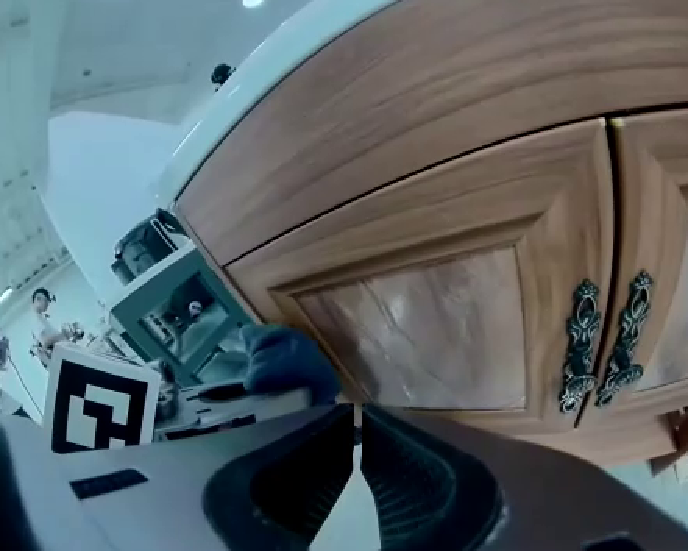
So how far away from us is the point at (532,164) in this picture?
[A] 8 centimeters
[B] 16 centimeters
A
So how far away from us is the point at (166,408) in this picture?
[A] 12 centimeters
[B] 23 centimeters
A
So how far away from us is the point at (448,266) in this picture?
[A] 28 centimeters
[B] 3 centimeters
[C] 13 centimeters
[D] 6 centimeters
C
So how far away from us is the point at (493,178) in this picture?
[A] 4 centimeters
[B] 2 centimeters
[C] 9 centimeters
C
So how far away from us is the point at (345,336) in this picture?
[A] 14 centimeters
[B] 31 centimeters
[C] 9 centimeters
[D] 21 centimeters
D
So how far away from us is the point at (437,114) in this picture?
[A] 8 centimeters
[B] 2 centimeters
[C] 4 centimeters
A
